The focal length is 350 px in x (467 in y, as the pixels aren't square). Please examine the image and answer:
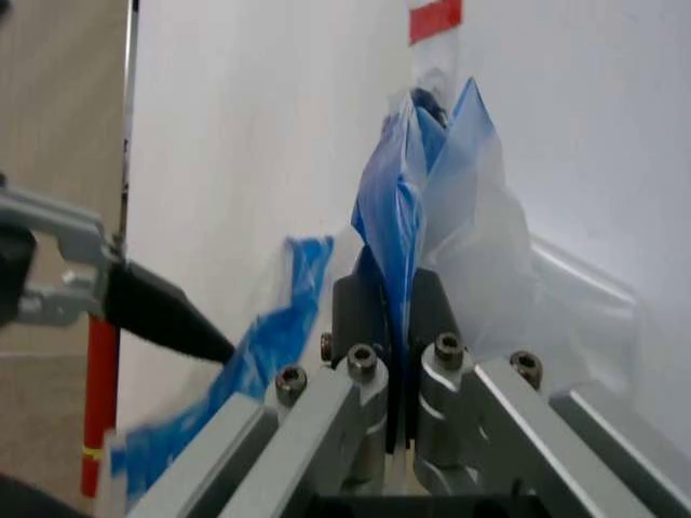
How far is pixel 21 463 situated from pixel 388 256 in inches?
50.19

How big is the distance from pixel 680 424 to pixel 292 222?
355 millimetres

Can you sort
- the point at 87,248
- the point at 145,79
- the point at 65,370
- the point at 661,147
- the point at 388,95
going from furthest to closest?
the point at 65,370 > the point at 145,79 > the point at 388,95 > the point at 661,147 > the point at 87,248

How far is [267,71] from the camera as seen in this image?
0.472 metres

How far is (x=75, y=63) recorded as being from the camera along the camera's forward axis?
1555mm

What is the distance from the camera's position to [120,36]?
5.377ft

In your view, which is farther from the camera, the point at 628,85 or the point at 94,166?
the point at 94,166

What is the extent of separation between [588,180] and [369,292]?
0.636ft

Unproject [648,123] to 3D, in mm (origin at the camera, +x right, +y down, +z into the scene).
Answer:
(184, -62, 208)

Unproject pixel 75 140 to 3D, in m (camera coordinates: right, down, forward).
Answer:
(-1.228, -0.412, 1.585)

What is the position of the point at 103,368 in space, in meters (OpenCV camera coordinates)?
(-0.599, 0.202, 0.865)

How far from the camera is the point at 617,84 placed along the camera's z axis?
21.9cm

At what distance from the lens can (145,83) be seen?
30.91 inches

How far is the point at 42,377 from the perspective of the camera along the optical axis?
1.405 m

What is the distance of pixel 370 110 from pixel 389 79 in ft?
0.093

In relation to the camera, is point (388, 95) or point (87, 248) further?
point (388, 95)

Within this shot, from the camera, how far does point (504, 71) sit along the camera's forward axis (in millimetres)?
265

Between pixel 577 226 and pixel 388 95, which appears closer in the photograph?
pixel 577 226

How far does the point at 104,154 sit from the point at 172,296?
1.859 m

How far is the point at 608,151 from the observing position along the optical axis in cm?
22.1

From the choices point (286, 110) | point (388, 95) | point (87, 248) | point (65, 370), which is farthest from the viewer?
point (65, 370)

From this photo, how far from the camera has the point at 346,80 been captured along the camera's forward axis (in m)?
0.375

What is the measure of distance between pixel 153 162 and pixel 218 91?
27.0cm
